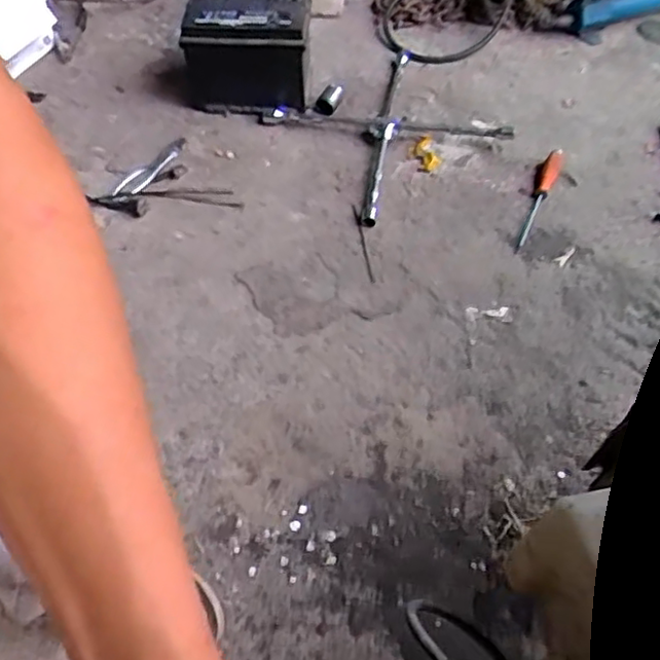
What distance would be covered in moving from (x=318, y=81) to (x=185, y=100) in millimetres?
311

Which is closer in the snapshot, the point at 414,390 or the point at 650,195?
the point at 414,390

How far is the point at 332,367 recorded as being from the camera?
1.125 metres

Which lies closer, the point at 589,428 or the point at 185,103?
the point at 589,428

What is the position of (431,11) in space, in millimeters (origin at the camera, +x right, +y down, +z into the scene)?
(237, -744, 1615)

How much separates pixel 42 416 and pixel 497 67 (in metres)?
1.452

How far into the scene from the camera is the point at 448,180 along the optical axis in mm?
1345

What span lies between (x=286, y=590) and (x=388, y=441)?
262mm

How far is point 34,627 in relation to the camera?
2.914 feet

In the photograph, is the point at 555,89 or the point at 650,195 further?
the point at 555,89

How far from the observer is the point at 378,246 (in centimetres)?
126.7

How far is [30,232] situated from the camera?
211 millimetres

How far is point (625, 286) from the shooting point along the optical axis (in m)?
1.146

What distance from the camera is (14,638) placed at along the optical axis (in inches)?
34.74

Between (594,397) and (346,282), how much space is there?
0.448 m

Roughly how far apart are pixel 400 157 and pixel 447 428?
0.604 meters

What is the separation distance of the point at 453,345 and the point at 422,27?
90.0 cm

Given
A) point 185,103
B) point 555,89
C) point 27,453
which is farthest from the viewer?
point 185,103

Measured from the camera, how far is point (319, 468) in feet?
3.384

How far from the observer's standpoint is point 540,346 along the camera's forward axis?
3.600 feet

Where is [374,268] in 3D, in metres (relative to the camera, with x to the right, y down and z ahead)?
(0.080, -0.109, 1.234)

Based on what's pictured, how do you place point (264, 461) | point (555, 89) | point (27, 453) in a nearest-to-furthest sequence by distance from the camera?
point (27, 453)
point (264, 461)
point (555, 89)

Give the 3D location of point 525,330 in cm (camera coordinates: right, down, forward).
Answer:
(31.8, 0.1, 112.1)
